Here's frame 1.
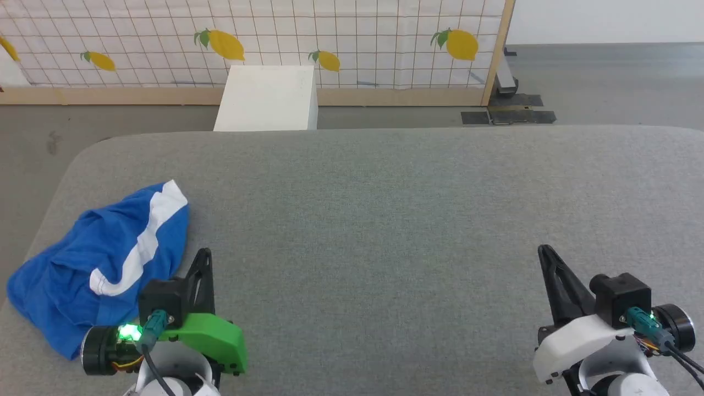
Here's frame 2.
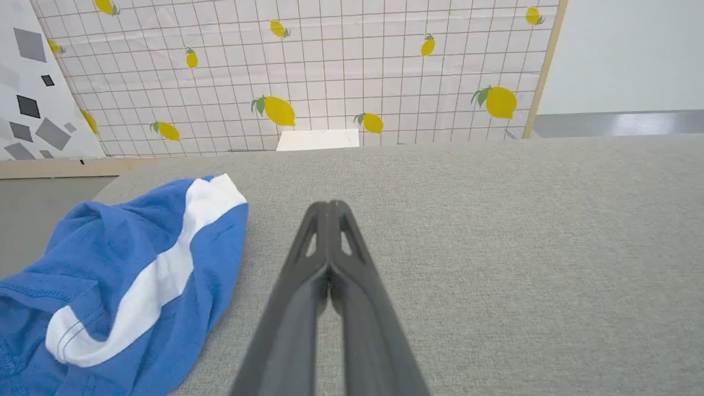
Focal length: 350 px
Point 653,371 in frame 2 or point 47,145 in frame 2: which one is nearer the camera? Point 653,371 in frame 2.
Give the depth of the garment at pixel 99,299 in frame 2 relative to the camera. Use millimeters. 204 mm.
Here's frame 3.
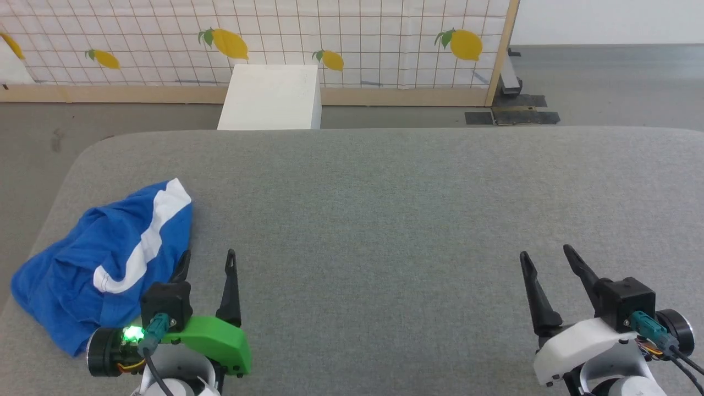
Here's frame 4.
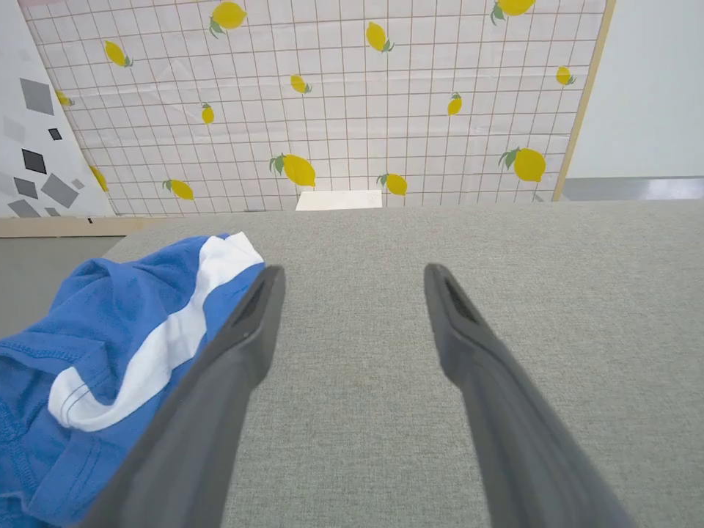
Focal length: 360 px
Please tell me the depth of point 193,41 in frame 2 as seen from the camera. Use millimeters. 786 mm.
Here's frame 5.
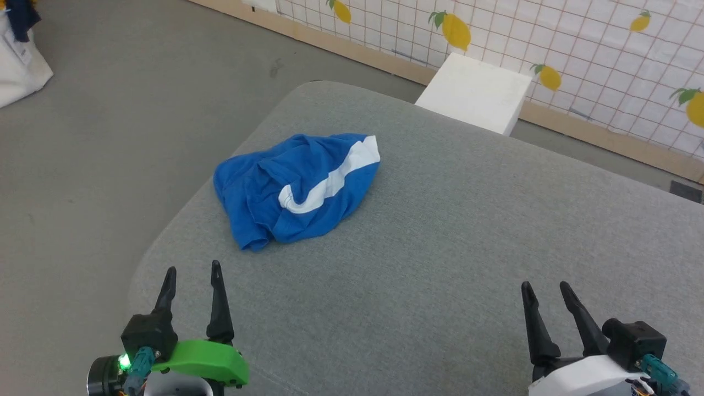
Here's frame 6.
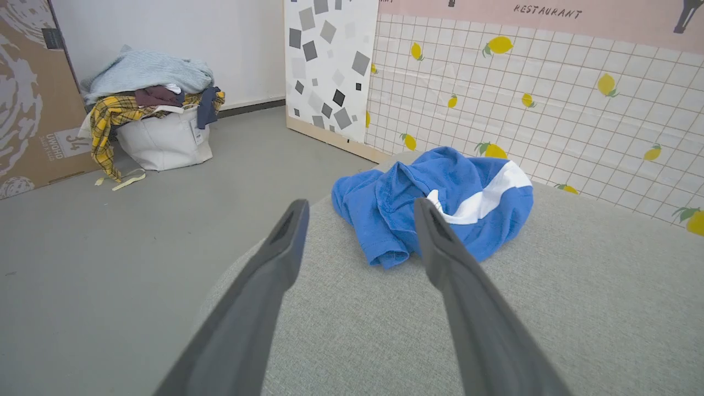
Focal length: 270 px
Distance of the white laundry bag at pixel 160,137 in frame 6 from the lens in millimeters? 1035 mm.
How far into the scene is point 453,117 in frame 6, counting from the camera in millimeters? 990 mm.
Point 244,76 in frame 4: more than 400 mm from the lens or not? Yes.
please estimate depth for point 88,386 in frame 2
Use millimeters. 176 mm.
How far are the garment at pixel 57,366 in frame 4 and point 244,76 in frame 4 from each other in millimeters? 756 mm.
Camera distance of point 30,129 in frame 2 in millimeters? 908 mm.
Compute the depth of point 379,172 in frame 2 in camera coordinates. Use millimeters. 393 mm.
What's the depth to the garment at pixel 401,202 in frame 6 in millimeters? 320 mm.
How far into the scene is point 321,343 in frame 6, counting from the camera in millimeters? 217 mm.
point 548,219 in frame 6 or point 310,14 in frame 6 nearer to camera Point 548,219 in frame 6.
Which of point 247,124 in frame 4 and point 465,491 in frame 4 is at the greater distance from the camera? Point 247,124 in frame 4.
